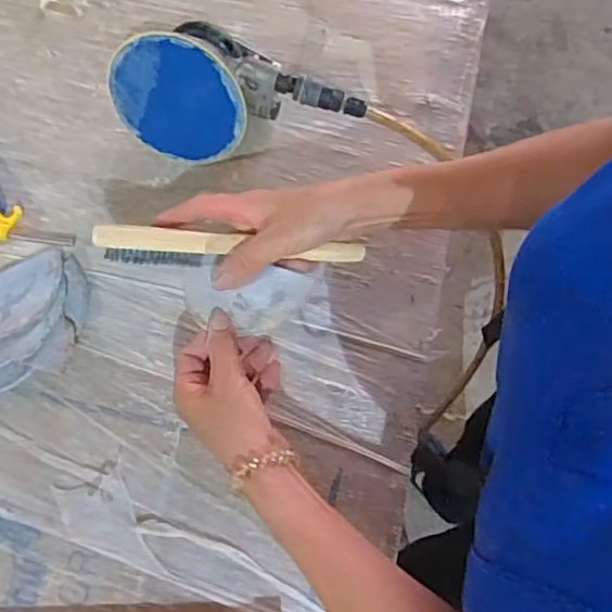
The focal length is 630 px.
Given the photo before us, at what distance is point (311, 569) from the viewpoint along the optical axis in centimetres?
37.3

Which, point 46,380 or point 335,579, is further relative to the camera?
point 46,380

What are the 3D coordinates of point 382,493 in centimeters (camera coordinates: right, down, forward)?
(6.0, 14.7, 49.6)

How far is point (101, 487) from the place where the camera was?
0.488 metres

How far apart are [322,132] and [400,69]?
0.101 m

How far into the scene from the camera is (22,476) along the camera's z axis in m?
0.489

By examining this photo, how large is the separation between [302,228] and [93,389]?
8.59 inches

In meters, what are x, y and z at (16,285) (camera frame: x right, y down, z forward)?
(-0.239, -0.017, 0.521)

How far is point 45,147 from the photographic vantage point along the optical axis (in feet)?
1.876

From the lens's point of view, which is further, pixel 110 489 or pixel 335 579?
pixel 110 489

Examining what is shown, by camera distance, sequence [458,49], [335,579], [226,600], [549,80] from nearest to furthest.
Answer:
[335,579] → [226,600] → [458,49] → [549,80]

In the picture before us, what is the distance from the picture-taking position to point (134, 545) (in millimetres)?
477

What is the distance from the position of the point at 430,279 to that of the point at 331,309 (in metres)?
0.091

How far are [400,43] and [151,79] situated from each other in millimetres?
250

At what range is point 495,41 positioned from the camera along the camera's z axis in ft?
4.839

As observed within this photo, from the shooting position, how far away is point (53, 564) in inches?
18.71

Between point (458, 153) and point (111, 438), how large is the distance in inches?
15.56

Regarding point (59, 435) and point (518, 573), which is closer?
point (518, 573)

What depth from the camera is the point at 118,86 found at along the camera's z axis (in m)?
0.524

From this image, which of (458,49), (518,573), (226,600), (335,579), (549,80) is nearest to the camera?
(518,573)

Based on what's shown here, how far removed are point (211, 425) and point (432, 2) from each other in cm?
47.4

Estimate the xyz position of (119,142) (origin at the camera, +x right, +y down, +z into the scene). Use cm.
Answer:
(-16.9, -14.9, 57.4)

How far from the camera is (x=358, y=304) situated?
1.774 feet
